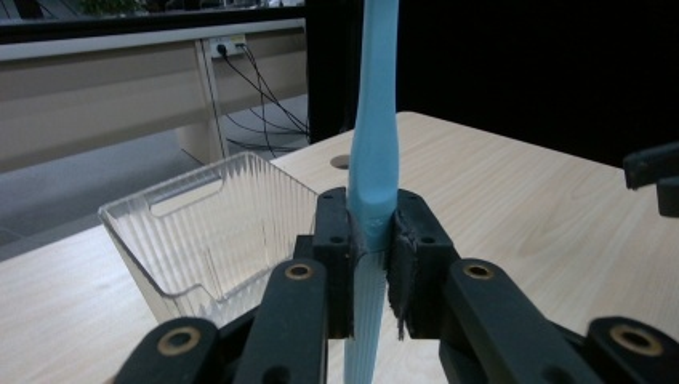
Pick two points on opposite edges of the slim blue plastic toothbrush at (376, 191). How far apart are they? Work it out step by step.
Physical size: about 1.2 cm
Edge pixels: (348, 191), (396, 192)
Apparent size = sqrt((396 - 348)^2 + (192 - 191)^2) = 48 px
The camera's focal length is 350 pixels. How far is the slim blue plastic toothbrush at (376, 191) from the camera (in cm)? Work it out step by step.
Depth = focal length * physical size / apparent size = 350 * 1.2 / 48 = 8.8 cm
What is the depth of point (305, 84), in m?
1.905
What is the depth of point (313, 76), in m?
1.491
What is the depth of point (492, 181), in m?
0.451
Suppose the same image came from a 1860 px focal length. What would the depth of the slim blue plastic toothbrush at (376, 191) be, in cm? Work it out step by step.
Depth = focal length * physical size / apparent size = 1860 * 1.2 / 48 = 46.5 cm
